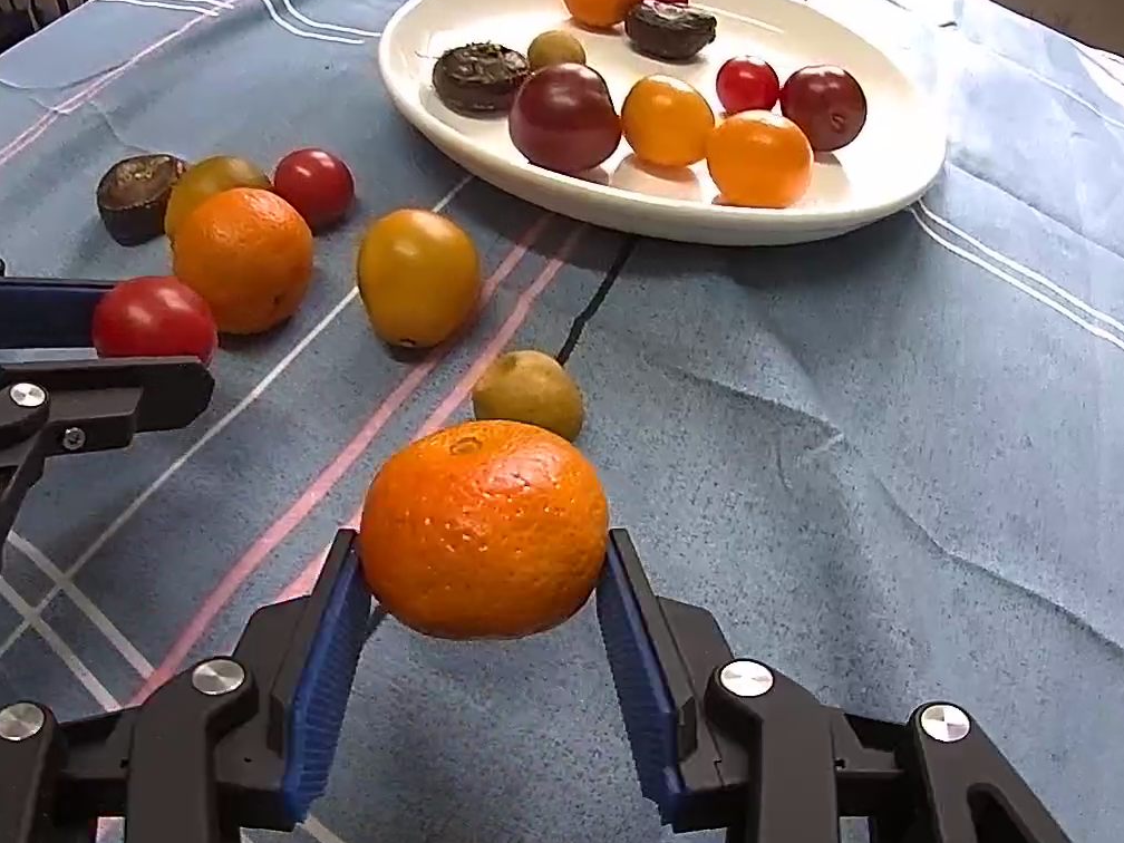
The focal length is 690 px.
Query: Going by the photo, to move the white plate at (892, 161) to where the small red tomato at (155, 312) is, would you go right or left?
a: left
b: right
Result: a
Query: On the screen, to get to the blue striped cloth at (997, 453), which vertical direction does the small red tomato at (155, 312) need to take?
a: down
b: up
Result: a
Query: Compared with the white plate at (892, 161), is the small red tomato at (155, 312) farther from the camera or closer to it?
a: farther
b: closer
Result: b
Query: Horizontal direction for moving the orange fruit at (490, 519) to the blue striped cloth at (997, 453)? (left/right)
a: left
b: right
Result: b
